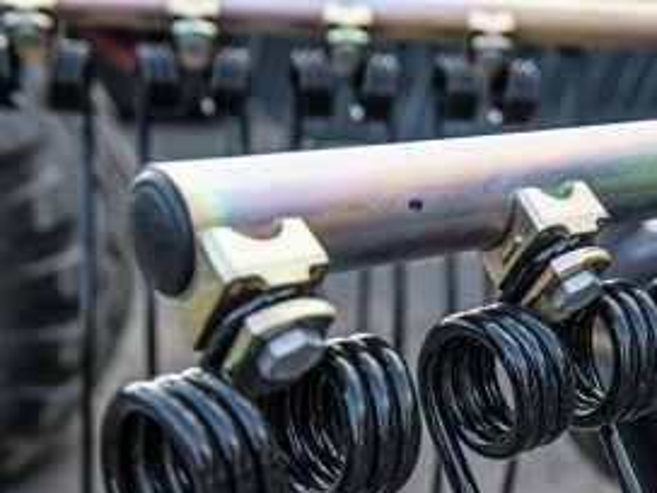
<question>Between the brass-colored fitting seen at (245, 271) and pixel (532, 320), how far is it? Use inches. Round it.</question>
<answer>5</answer>
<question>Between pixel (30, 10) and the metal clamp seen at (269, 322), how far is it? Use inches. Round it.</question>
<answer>24</answer>
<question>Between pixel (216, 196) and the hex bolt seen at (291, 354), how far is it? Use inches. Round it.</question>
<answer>3</answer>
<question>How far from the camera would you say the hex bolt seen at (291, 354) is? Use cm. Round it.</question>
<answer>67</answer>
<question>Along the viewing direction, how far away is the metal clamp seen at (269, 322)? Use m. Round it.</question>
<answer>0.67</answer>
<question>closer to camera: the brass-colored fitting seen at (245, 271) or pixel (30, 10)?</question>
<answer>brass-colored fitting seen at (245, 271)</answer>
